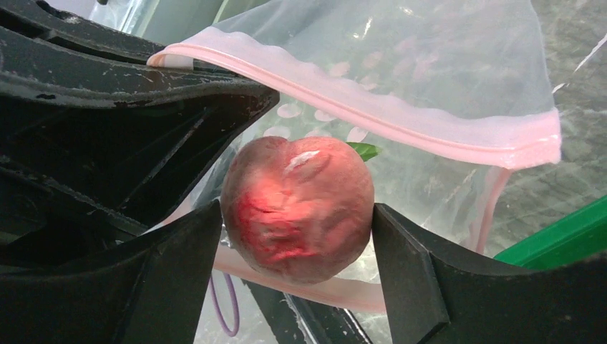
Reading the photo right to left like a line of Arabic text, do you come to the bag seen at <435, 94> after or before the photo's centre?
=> before
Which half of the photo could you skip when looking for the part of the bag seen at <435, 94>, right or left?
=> left
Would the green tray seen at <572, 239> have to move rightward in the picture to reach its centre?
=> no
